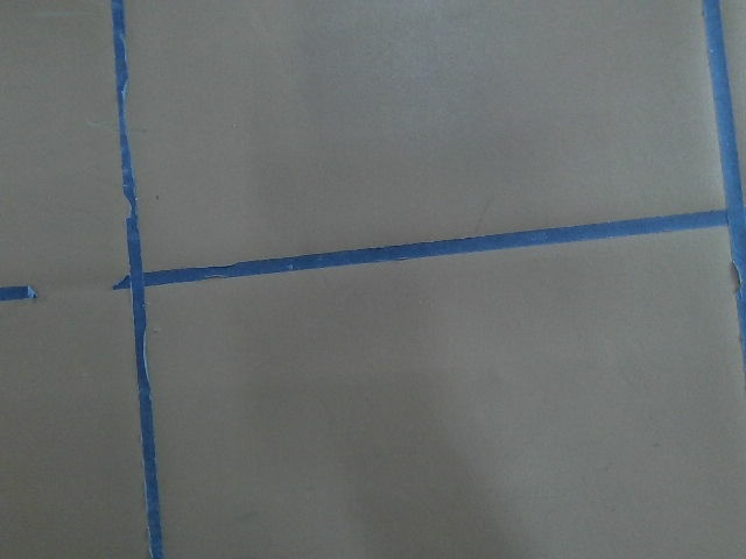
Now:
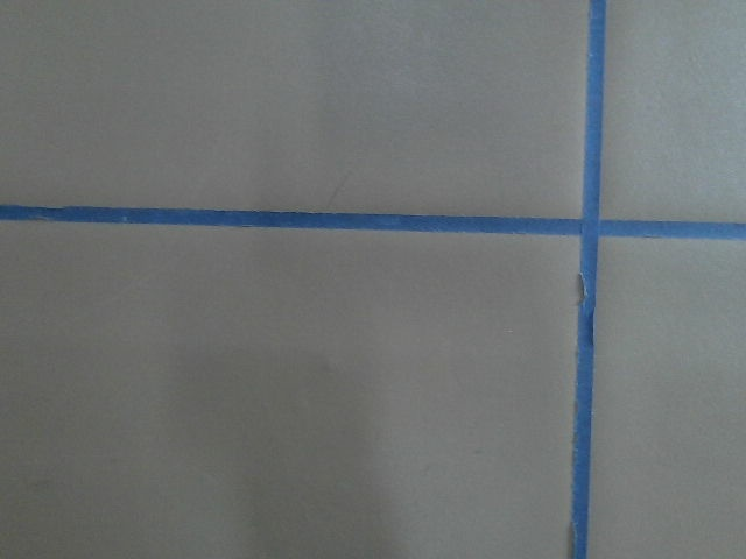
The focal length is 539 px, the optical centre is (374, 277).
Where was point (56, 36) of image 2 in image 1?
[207, 112]
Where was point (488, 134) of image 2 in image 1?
[622, 141]
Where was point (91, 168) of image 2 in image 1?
[254, 225]
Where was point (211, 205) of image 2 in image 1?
[367, 244]
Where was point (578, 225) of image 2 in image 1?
[724, 215]
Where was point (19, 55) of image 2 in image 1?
[177, 134]
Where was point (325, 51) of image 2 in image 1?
[454, 88]
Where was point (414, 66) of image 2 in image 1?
[540, 89]
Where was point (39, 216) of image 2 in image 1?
[213, 275]
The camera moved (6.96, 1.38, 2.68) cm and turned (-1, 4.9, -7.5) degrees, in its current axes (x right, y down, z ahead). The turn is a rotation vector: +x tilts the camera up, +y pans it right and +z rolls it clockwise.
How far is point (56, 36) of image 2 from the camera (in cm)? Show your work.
In image 1: (207, 112)
Lens distortion: small
Without the rotation = (207, 112) rotated by (1, -4.9, 7.5) degrees = (179, 72)
Parallax in x = 179 - 56 = 123 px
Pixels from centre = 179 - 374 = -195 px
Depth = (focal length × move right - pixels from centre × move ahead) / parallax = (539 × 6.96 - (-195) × 2.68) / 123 = (3751.44 - (-522.6)) / 123 = 4274.04 / 123 = 34.7 cm
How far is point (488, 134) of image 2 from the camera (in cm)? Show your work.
In image 1: (622, 141)
Lens distortion: small
Without the rotation = (622, 141) rotated by (1, -4.9, 7.5) degrees = (585, 166)
Parallax in x = 585 - 488 = 97 px
Pixels from centre = 585 - 374 = 211 px
Depth = (focal length × move right - pixels from centre × move ahead) / parallax = (539 × 6.96 - 211 × 2.68) / 97 = (3751.44 - 565.48) / 97 = 3185.96 / 97 = 32.8 cm
